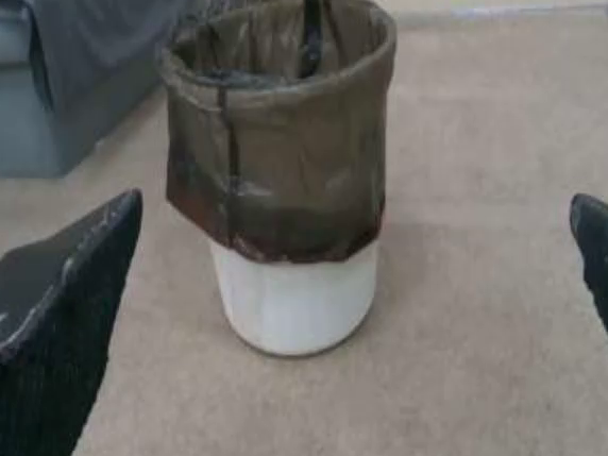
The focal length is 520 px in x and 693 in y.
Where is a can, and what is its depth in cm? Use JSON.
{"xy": [280, 164], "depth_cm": 47.1}
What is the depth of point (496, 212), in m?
0.75
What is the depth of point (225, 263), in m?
0.56
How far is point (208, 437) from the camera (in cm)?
50.7
